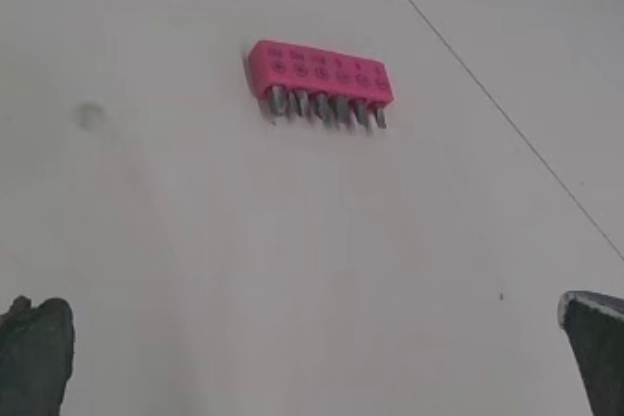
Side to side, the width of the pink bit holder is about 0.020 meters.
